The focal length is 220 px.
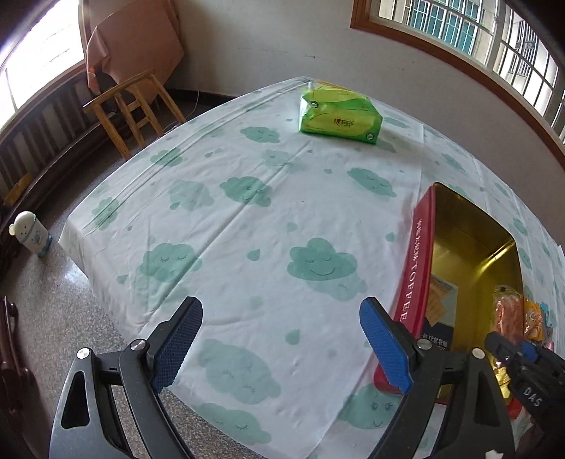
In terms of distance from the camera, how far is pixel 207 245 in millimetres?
208

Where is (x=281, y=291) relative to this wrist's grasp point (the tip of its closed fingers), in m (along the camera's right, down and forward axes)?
(0.000, 0.010, 0.056)

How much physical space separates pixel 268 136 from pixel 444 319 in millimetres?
338

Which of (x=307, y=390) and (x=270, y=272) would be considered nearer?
(x=307, y=390)

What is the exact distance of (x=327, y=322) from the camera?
0.17 m

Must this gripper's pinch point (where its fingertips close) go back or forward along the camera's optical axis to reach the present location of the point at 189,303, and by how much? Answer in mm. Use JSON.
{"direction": "back", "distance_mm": 30}

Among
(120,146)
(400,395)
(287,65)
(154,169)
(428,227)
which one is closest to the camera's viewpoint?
(400,395)

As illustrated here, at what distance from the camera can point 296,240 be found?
215 mm

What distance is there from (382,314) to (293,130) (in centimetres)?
32.5

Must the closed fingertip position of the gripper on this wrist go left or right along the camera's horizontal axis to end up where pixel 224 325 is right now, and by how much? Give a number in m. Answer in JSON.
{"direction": "left", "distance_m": 0.048}

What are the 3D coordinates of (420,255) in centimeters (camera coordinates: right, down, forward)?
(13.3, 1.5, 17.8)

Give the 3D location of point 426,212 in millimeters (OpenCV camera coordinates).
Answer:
(161, -31, 201)

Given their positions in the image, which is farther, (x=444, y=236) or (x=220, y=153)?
(x=220, y=153)

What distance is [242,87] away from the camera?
52.77 inches

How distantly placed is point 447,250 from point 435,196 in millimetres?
70

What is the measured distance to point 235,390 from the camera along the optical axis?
0.14 metres

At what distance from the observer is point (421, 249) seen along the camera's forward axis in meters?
0.18

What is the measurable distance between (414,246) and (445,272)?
0.06 m

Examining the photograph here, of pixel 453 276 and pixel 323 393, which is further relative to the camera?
pixel 453 276

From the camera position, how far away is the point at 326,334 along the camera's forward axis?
16.8 cm

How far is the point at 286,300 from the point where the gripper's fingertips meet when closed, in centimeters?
5.5

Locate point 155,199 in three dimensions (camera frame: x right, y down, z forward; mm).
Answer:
(-159, -51, 238)

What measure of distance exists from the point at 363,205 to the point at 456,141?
1118 mm

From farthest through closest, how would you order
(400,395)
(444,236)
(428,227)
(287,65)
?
(287,65) → (444,236) → (428,227) → (400,395)

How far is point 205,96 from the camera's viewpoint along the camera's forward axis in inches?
61.94

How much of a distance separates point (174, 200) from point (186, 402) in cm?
21.7

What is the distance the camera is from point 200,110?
1583 millimetres
